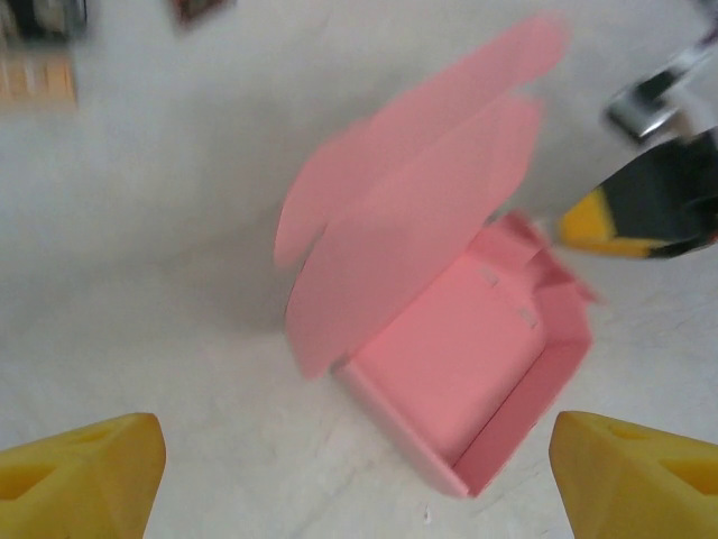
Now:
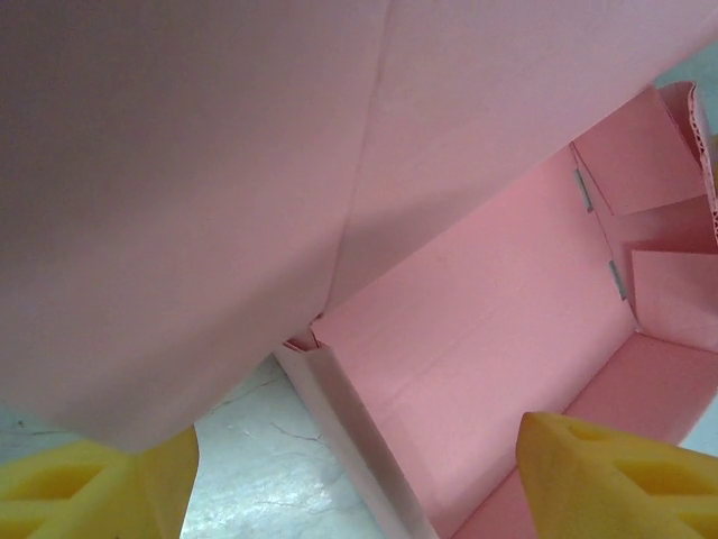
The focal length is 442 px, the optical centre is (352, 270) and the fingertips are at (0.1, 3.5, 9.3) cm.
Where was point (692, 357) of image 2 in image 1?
[579, 348]
